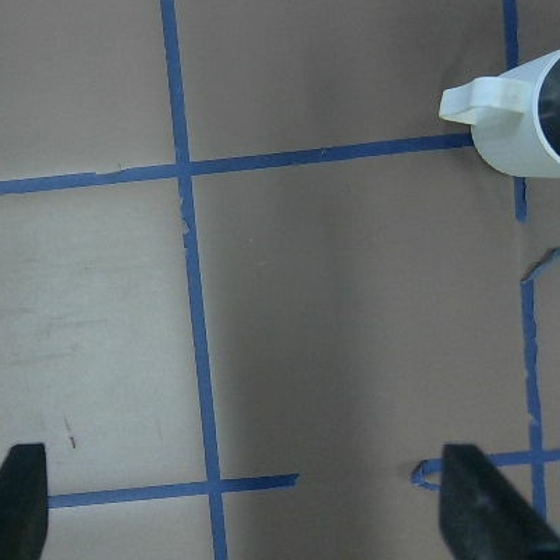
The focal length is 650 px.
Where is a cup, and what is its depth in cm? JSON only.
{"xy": [552, 117], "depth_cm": 45.8}
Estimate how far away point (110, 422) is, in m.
0.48
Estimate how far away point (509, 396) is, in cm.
47.6
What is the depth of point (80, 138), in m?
0.47
